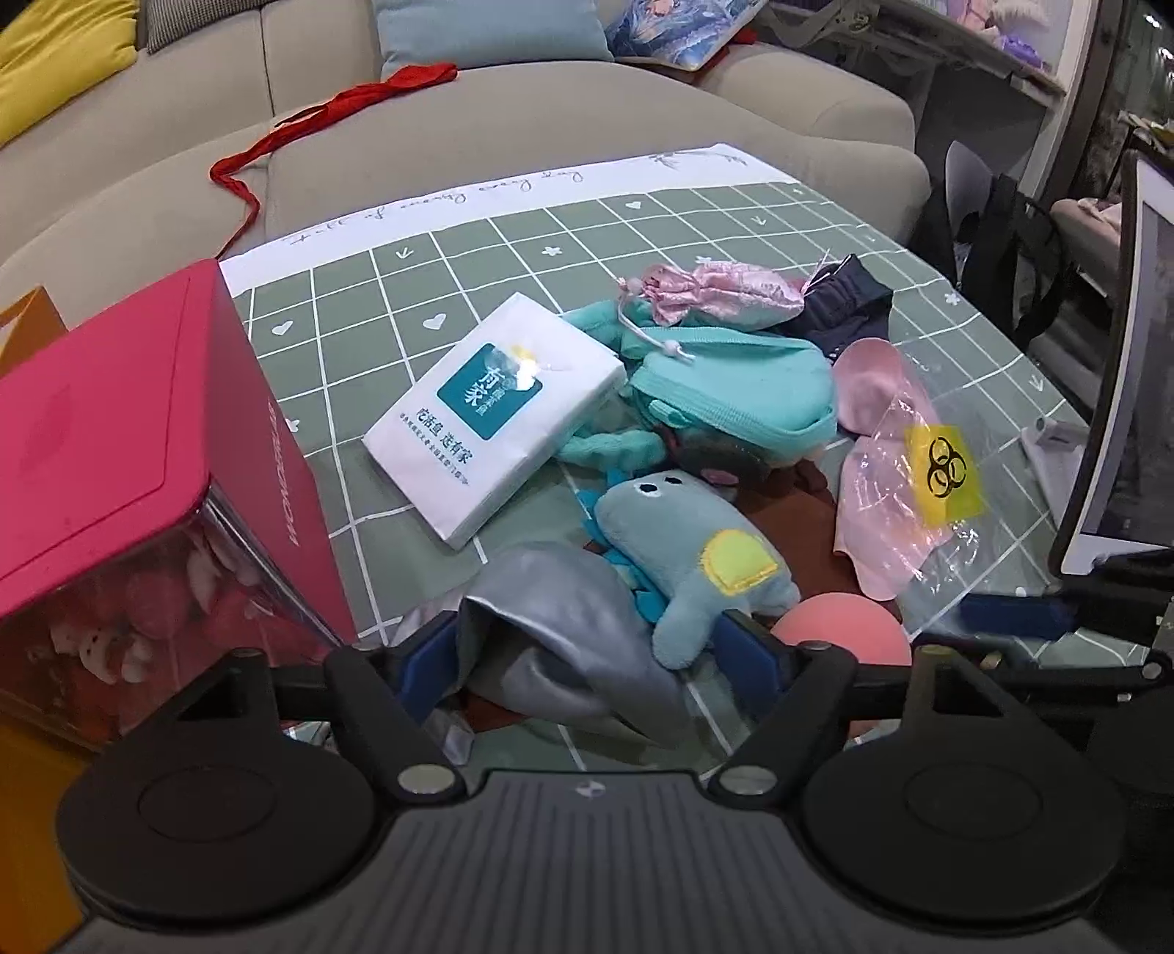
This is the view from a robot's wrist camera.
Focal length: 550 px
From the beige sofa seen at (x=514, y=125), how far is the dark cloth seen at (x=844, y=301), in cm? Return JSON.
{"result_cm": 46.5}
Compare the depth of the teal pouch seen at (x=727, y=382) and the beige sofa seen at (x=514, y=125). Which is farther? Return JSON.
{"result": "beige sofa"}
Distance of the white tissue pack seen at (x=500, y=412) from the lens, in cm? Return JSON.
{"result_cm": 21.2}
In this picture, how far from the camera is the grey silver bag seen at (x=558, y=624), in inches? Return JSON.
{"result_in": 4.7}
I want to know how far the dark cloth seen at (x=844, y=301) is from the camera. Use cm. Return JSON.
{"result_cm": 27.3}
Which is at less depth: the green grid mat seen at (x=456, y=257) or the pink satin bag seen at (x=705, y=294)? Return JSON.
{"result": "pink satin bag"}
